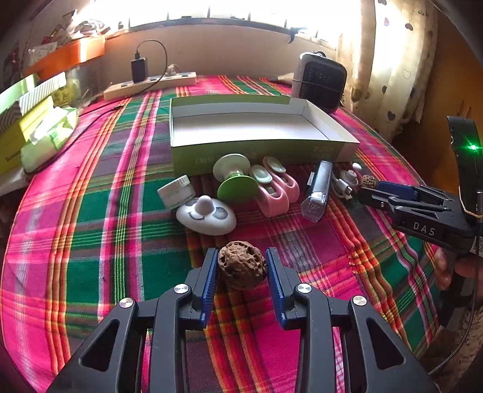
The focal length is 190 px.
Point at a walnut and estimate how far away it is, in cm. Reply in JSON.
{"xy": [242, 264], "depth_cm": 9.9}
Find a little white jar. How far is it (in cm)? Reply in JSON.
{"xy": [177, 192], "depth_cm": 13.2}
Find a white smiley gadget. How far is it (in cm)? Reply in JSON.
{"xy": [207, 216], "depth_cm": 12.3}
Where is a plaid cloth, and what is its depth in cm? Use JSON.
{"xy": [100, 218], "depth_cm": 13.3}
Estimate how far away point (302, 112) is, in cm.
31.0
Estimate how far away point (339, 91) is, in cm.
30.6
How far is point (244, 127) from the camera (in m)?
0.250
